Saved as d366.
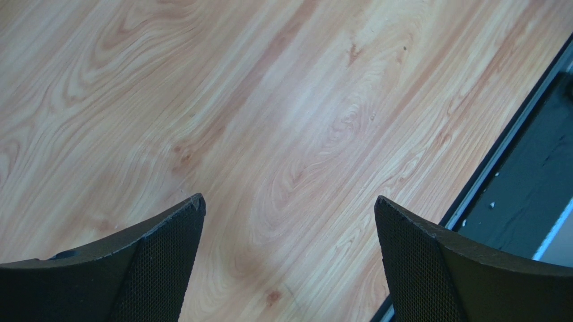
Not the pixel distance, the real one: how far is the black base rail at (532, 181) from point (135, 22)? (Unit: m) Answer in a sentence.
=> From the black base rail at (532, 181) to point (135, 22) it is 0.473 m.
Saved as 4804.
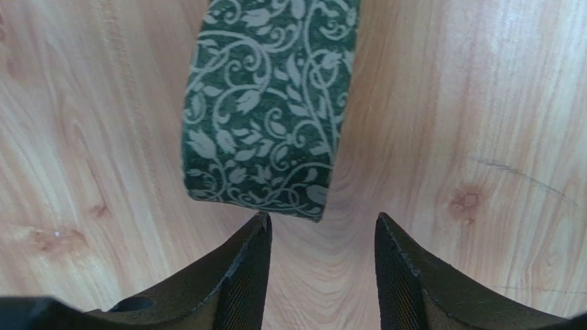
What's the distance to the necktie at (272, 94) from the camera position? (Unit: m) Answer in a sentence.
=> The camera is separated from the necktie at (272, 94) by 0.099 m.
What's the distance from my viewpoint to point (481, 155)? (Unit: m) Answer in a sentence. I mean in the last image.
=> Point (481, 155) has a depth from the camera of 0.143 m.
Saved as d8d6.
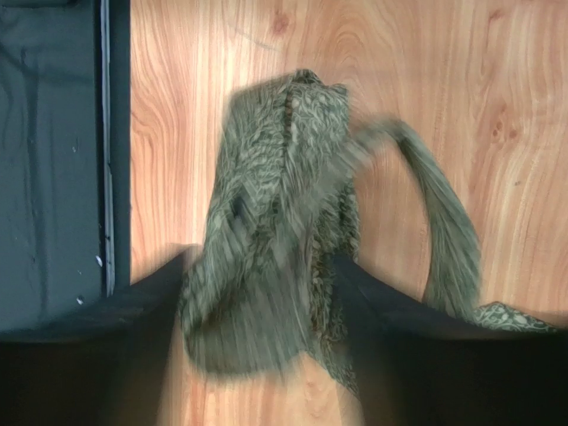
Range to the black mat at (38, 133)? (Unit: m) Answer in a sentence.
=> The range from the camera to the black mat at (38, 133) is 0.302 m.
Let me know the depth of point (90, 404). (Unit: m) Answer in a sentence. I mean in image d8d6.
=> Seen from the camera, point (90, 404) lies at a depth of 0.063 m.
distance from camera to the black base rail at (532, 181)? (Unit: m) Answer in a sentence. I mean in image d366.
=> The z-distance from the camera to the black base rail at (532, 181) is 0.361 m.
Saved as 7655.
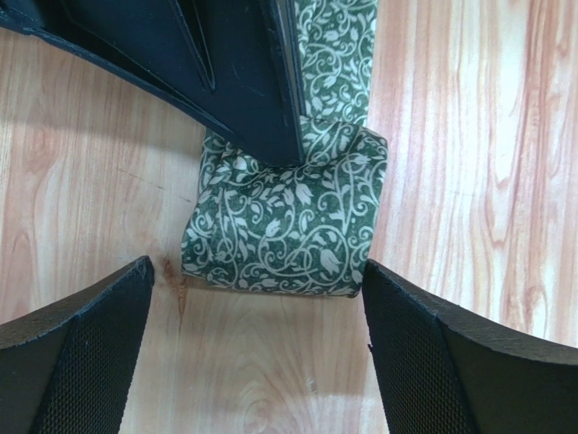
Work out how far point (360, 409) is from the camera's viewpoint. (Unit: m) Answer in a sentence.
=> The z-distance from the camera to point (360, 409) is 0.158 m.
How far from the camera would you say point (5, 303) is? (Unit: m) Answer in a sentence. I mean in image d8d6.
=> Point (5, 303) appears at a camera distance of 0.333 m.
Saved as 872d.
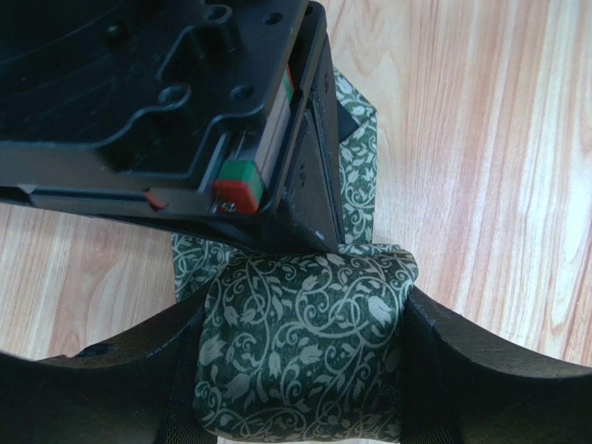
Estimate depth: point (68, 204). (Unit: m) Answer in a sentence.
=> The range from the camera to point (68, 204) is 0.079 m.
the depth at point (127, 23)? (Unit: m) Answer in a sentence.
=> Along the camera's viewing axis, point (127, 23) is 0.067 m out.
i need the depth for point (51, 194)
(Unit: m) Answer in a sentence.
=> The camera is separated from point (51, 194) by 0.076 m.
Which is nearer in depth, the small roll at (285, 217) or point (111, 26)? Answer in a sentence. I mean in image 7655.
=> Of the small roll at (285, 217) and point (111, 26), the camera is closer to point (111, 26).
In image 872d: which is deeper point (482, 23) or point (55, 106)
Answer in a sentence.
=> Depth comparison of point (482, 23) and point (55, 106): the farther is point (482, 23).
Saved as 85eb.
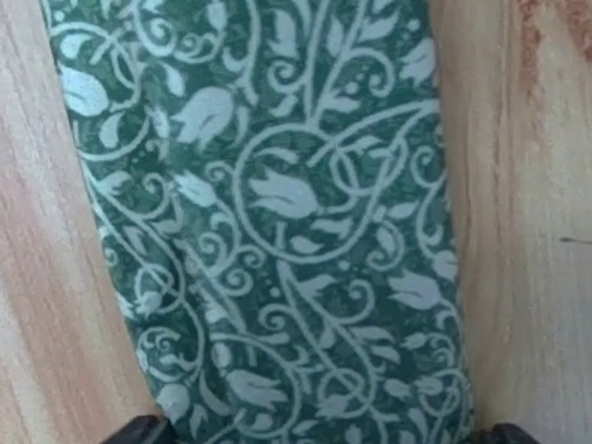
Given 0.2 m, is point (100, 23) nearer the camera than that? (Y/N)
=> Y.
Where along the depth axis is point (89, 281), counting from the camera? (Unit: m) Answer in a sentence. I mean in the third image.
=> The distance from the camera to point (89, 281) comes out to 0.323 m.
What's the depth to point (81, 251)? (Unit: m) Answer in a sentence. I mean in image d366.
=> From where the picture was taken, point (81, 251) is about 0.076 m away.
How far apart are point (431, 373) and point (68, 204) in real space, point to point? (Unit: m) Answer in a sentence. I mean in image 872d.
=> The estimated distance from point (68, 204) to point (431, 373) is 0.081 m.
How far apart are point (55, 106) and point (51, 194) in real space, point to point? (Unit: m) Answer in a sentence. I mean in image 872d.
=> Taking depth into account, point (55, 106) and point (51, 194) are 0.020 m apart.
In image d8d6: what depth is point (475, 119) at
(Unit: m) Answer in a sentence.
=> Along the camera's viewing axis, point (475, 119) is 0.268 m out.
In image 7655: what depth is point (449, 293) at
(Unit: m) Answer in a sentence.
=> From the lens, point (449, 293) is about 0.164 m away.
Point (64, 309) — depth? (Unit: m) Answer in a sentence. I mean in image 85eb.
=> Point (64, 309) appears at a camera distance of 0.142 m.
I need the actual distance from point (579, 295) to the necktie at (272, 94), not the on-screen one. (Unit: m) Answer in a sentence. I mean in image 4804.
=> The Euclidean distance from point (579, 295) to the necktie at (272, 94) measures 0.152 m.
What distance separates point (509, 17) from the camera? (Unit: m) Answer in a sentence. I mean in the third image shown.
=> The photo places point (509, 17) at a depth of 0.255 m.
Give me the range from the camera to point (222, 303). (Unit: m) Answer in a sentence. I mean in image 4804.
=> Relative to the camera, point (222, 303) sits at a depth of 0.077 m.
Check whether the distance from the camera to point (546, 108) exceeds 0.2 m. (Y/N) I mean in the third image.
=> Y.
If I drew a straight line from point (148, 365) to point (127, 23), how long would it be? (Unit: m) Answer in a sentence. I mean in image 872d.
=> Going straight from point (148, 365) to point (127, 23) covers 0.056 m.
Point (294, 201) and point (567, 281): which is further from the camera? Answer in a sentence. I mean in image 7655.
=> Of point (294, 201) and point (567, 281), the one with the larger depth is point (567, 281).
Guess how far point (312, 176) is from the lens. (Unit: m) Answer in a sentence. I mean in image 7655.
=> From the lens, point (312, 176) is about 0.130 m away.
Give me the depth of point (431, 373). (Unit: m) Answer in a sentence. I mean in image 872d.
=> Point (431, 373) sits 0.083 m from the camera.
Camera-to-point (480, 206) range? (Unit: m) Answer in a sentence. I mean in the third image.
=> The camera sees point (480, 206) at a depth of 0.278 m.
